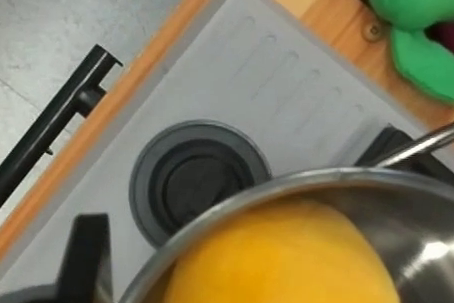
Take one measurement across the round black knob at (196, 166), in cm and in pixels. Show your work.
True size ≈ 4.6 cm
Opposite edges: (130, 207), (245, 137)
Apparent size = √((245 - 130)² + (207 - 137)²) = 135 px
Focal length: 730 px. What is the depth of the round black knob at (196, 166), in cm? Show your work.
Distance = focal length × true size / apparent size = 730 × 4.6 / 135 = 24.9 cm
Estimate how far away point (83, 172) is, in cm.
25.8
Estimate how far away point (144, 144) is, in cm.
25.5
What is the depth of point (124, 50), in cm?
79.8
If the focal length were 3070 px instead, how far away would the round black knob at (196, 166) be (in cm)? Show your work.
Distance = focal length × true size / apparent size = 3070 × 4.6 / 135 = 104.6 cm
